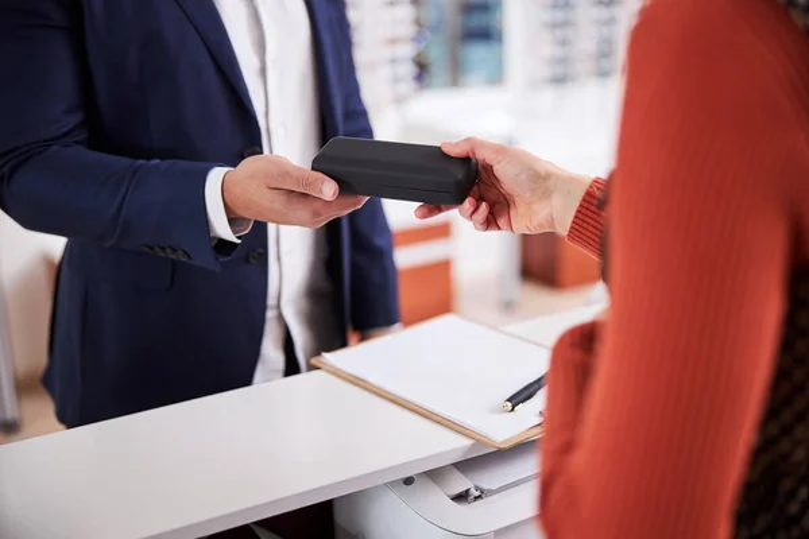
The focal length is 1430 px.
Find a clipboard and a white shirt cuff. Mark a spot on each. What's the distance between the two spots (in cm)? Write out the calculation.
Clipboard: pixel (432, 414), depth ~ 141.8 cm
White shirt cuff: pixel (219, 209), depth ~ 146.3 cm
Offset in the image plane ~ 29.9 cm
Depth offset = 146.3 - 141.8 = 4.5 cm
Total distance = sqrt(offset in the image plane**2 + depth offset**2) = sqrt(29.9**2 + 4.5**2) = 30.2 cm
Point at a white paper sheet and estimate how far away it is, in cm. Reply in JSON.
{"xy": [455, 373], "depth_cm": 151.2}
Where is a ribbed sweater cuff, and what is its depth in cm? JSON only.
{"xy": [589, 220], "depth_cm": 133.1}
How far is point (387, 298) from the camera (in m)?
1.757
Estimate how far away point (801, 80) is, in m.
0.910
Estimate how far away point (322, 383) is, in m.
1.507
